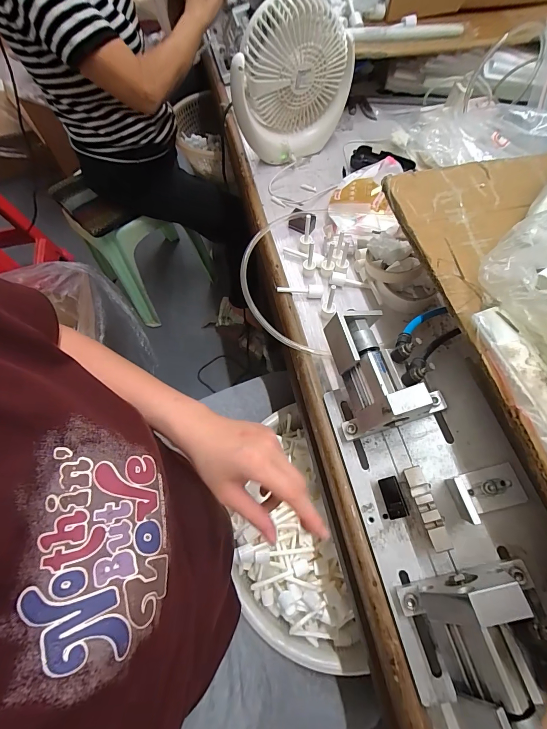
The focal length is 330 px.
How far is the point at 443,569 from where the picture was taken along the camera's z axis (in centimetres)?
30.7

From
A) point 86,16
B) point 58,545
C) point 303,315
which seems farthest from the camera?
point 86,16

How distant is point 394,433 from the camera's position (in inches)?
14.04

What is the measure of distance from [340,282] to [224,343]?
79.2 centimetres

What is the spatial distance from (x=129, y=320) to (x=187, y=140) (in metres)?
0.56

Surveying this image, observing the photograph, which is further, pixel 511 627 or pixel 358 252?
pixel 358 252

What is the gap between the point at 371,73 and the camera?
707 mm

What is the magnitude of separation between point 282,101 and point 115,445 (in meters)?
0.55

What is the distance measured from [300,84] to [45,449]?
588 millimetres

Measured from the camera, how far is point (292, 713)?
0.44 meters

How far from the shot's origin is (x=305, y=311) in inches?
18.43

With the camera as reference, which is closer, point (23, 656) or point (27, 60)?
point (23, 656)

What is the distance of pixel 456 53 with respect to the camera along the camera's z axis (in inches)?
22.99

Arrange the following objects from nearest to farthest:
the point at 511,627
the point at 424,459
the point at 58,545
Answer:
1. the point at 58,545
2. the point at 511,627
3. the point at 424,459

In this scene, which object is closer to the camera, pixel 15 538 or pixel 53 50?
pixel 15 538

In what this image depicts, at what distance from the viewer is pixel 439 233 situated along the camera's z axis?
1.111ft

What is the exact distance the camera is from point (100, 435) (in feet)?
0.76

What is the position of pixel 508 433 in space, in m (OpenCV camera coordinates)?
(0.238, 0.067, 0.325)

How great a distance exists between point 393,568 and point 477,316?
0.812 feet

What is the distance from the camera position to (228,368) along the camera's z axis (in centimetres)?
120.9

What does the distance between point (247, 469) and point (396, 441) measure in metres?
0.17

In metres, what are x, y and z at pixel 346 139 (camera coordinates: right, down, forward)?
(0.149, -0.452, 0.628)

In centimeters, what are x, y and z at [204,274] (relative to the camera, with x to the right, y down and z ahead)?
(-28.4, -39.7, 141.9)
